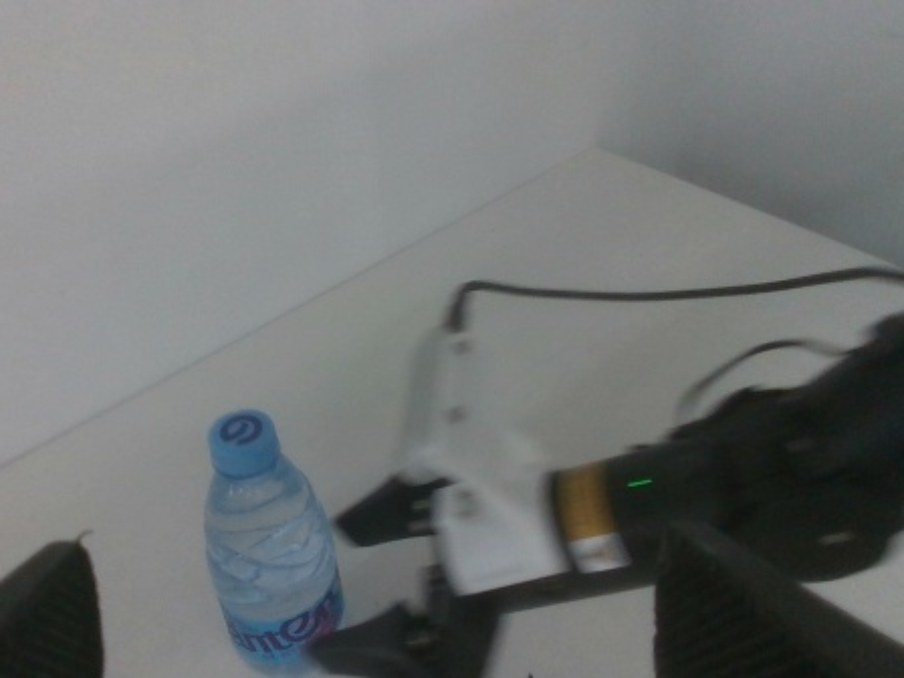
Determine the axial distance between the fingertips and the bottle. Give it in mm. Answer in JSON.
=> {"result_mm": 277}
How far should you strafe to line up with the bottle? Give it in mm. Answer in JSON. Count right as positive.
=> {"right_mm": -41}
